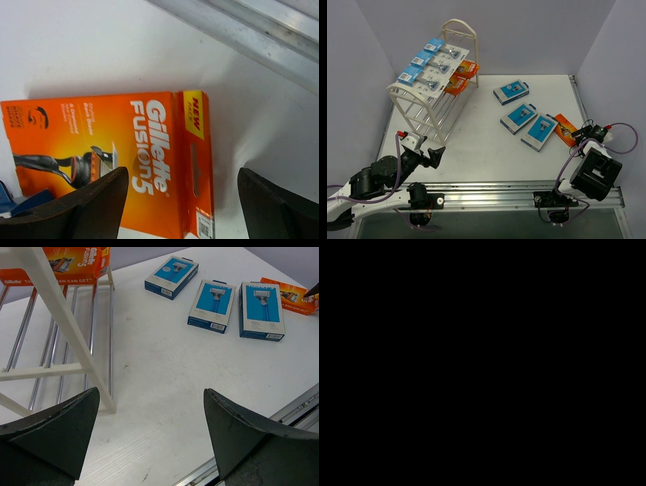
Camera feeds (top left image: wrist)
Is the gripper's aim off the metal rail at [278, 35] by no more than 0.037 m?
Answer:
No
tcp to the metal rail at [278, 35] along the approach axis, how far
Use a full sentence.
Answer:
The remaining forward travel before the fingers are even with the metal rail at [278, 35] is 0.046 m.
